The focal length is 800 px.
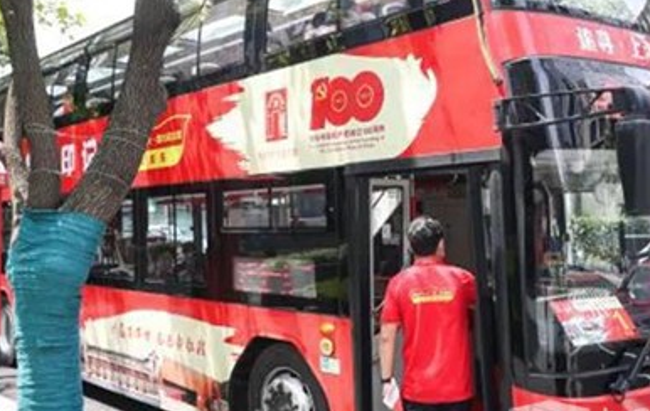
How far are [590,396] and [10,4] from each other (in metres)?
3.91

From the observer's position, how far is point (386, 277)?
6004 mm

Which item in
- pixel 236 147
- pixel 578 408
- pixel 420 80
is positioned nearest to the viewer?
pixel 578 408

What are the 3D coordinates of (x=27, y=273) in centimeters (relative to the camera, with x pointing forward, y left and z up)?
(441, 167, -38)

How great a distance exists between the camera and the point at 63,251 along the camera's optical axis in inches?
174

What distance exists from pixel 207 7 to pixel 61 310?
3578 mm

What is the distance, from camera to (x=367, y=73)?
5455mm

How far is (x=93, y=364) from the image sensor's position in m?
8.68

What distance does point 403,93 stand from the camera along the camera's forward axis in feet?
17.1

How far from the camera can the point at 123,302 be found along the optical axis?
8047mm

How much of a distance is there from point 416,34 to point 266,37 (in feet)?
5.28

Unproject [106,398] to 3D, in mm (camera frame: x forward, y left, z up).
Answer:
(9210, 2527, -2234)

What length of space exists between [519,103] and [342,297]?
1.88 metres

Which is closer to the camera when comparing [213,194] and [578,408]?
[578,408]

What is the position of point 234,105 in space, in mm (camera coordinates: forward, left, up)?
(6509, 739, 822)

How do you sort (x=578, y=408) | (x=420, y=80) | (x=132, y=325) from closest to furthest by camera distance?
(x=578, y=408)
(x=420, y=80)
(x=132, y=325)

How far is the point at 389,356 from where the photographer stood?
15.3 feet

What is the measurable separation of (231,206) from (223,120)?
0.73 m

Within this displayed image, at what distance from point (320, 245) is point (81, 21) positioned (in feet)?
17.9

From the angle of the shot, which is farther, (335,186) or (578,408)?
(335,186)

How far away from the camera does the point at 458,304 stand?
182 inches

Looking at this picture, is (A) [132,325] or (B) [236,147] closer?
(B) [236,147]

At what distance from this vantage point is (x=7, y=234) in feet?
39.3
